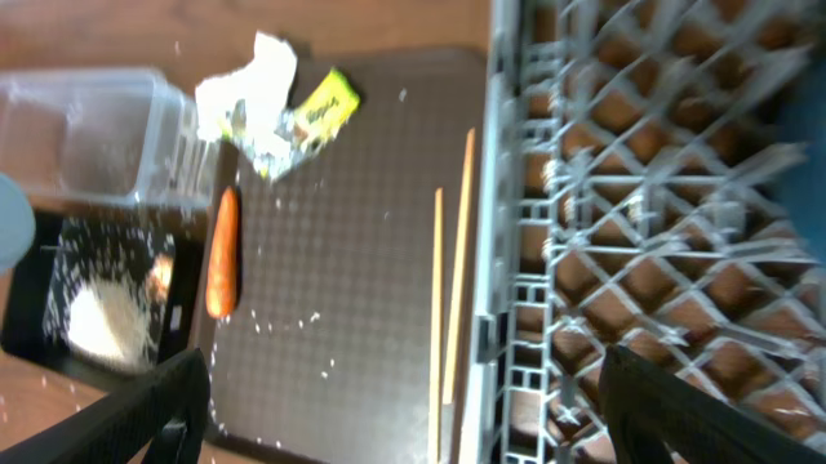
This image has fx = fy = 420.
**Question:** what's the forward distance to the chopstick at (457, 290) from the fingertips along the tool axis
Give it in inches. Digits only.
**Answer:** 9.3

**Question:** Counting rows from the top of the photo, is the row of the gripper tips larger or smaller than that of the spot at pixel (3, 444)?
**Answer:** smaller

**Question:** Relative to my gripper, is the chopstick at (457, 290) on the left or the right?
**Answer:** right

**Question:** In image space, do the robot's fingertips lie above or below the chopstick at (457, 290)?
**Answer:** below

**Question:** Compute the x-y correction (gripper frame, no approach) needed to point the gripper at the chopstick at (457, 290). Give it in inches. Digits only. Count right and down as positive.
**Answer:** (1.6, 5.0)

